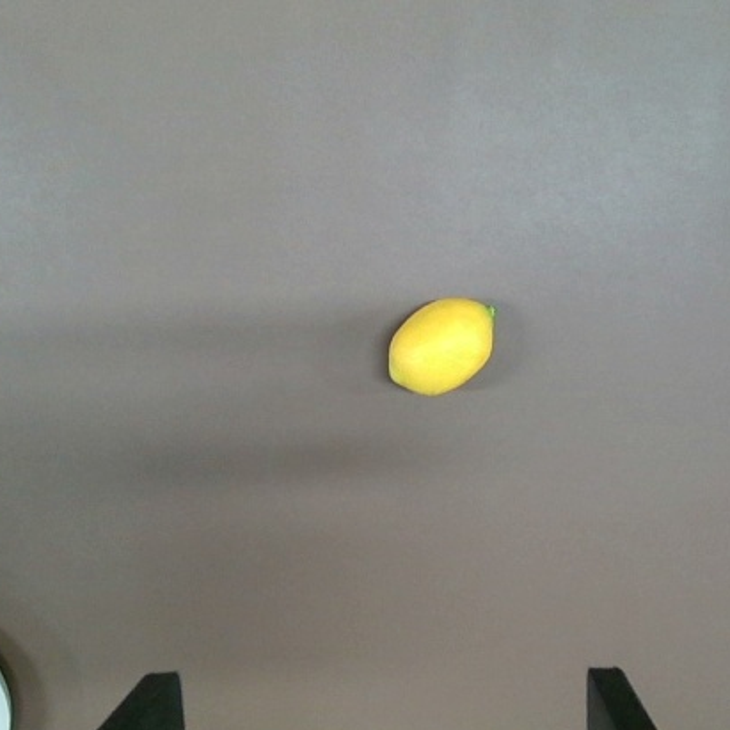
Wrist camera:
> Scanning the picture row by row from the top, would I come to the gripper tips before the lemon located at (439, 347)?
no
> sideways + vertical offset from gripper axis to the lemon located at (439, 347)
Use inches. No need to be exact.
1 inch to the right, 3 inches up
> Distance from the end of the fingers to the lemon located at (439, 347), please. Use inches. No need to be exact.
14 inches
